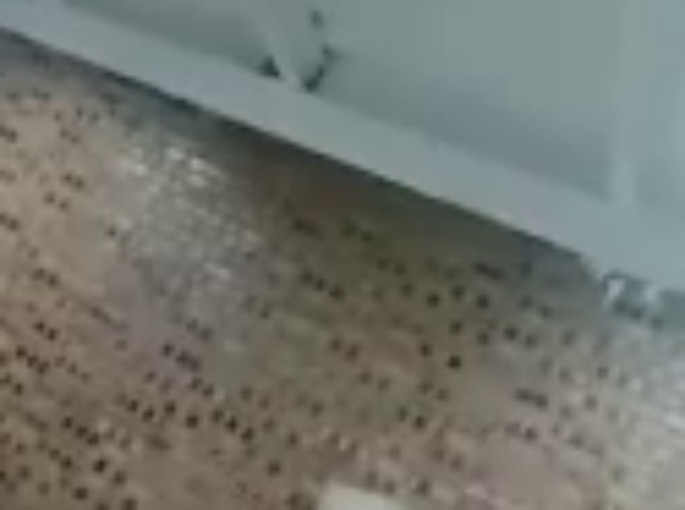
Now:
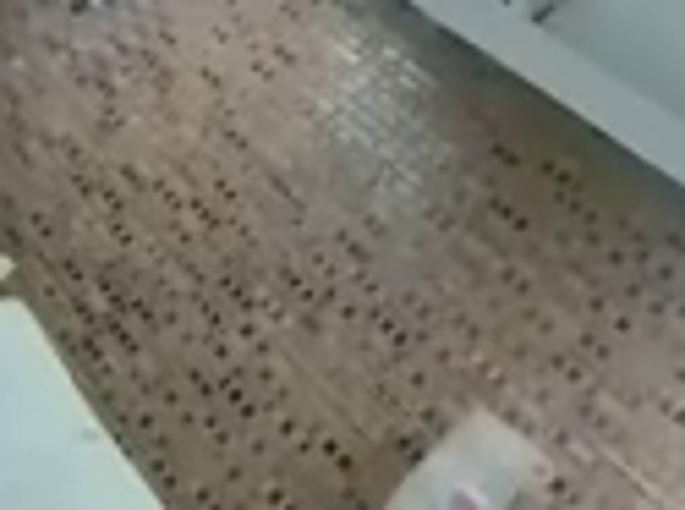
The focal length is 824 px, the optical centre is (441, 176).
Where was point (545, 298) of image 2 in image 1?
[376, 357]
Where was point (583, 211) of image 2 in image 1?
[392, 264]
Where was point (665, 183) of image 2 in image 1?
[464, 217]
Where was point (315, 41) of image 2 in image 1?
[100, 159]
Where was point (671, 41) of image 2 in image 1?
[438, 79]
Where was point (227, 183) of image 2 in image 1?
[47, 324]
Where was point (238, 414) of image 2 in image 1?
out of view
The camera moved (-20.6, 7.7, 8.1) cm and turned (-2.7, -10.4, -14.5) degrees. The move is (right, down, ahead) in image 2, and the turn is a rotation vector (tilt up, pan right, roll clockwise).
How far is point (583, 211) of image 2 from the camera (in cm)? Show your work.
Same point in image 1: (392, 264)
Lens distortion: small
Corrected for the turn = (392, 264) rotated by (2.7, 10.4, 14.5) degrees = (525, 229)
Parallax in x = 525 - 583 = -58 px
Pixels from centre = 525 - 441 = 84 px
Depth = (focal length * move right - pixels from centre * move ahead) / parallax = (824 * (-20.6) - 84 * 8.1) / (-58) = (-16974.4 - 680.4) / (-58) = -17654.8 / (-58) = 304.4 cm
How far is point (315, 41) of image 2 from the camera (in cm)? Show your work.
Same point in image 1: (100, 159)
Lens distortion: too large to triangulate
Estimated depth ≈ 363.9 cm
